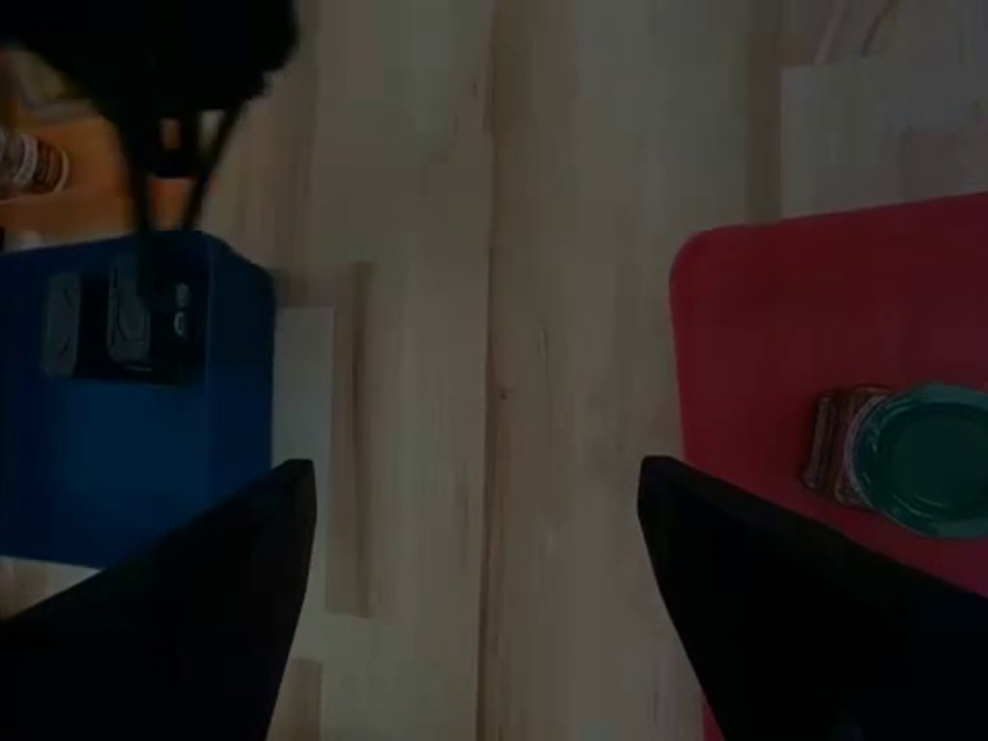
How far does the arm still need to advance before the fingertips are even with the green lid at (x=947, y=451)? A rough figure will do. 8 centimeters.
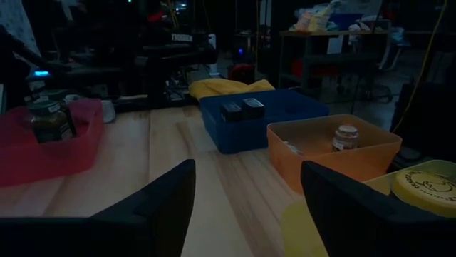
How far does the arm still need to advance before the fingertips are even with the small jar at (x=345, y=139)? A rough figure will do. 28 centimeters.
